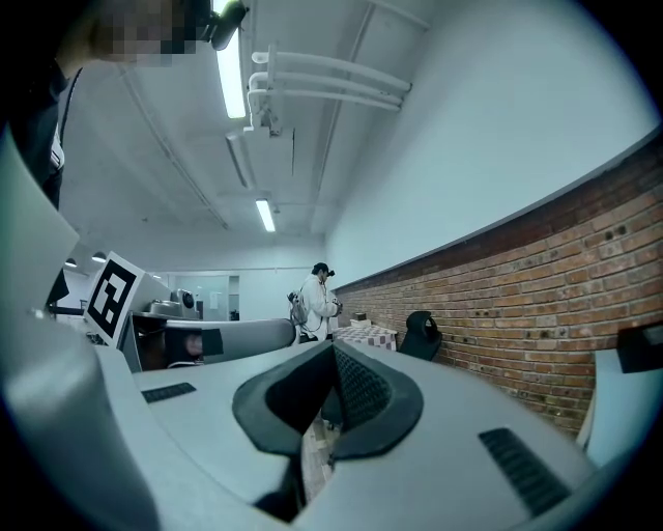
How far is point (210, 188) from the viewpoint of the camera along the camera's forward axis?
2433mm

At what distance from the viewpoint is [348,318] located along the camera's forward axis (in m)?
3.052

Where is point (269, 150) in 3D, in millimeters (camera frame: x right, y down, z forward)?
(-724, -1276, 1484)

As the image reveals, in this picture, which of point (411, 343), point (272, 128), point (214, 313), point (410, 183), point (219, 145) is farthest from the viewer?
point (214, 313)

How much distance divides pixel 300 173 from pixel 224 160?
4.251 feet

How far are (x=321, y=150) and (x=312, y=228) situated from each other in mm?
2297

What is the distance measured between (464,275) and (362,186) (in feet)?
5.525

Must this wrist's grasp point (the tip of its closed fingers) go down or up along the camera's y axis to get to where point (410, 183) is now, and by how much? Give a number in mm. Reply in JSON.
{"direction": "up", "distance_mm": 706}

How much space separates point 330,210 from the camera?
3.340 metres

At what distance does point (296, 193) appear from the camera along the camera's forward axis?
287.4 cm

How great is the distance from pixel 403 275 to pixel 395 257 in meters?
0.221

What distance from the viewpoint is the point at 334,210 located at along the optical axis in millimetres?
3346

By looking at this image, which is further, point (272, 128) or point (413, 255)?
point (272, 128)

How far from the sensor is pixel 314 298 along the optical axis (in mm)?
1617

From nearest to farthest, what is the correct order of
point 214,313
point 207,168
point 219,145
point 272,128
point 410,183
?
1. point 410,183
2. point 272,128
3. point 219,145
4. point 207,168
5. point 214,313

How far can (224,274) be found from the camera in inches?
146.55

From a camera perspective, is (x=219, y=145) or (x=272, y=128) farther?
(x=219, y=145)

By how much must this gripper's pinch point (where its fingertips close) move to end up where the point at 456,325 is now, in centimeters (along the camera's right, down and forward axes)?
(85.5, 37.6, 77.1)

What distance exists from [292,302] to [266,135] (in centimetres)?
180.5

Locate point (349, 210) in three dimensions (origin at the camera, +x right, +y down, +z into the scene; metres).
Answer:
(0.266, -0.879, 2.504)

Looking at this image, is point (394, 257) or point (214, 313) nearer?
point (394, 257)

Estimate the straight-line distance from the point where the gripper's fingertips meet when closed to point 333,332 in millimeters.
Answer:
1895

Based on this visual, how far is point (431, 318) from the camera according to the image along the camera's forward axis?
3.195 ft

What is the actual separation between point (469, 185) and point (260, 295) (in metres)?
4.225

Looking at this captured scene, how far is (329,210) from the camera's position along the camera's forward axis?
333.9 cm

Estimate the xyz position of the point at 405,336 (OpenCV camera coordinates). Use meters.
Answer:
(0.607, 0.619, 1.183)

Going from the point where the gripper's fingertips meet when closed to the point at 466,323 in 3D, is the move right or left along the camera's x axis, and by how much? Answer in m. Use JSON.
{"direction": "right", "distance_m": 0.874}
